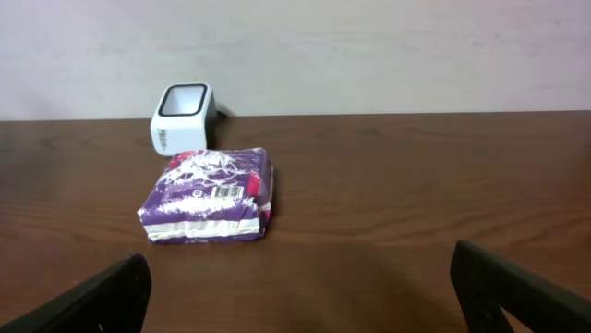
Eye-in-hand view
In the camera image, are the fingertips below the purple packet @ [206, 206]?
yes

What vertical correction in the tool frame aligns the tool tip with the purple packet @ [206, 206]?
9.1 cm down

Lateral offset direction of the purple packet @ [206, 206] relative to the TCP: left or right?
left

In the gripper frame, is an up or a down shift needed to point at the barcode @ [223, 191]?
down

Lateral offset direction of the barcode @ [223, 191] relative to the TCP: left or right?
left

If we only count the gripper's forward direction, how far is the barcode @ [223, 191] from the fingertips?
20.0 cm

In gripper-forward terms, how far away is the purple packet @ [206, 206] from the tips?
18.3 cm

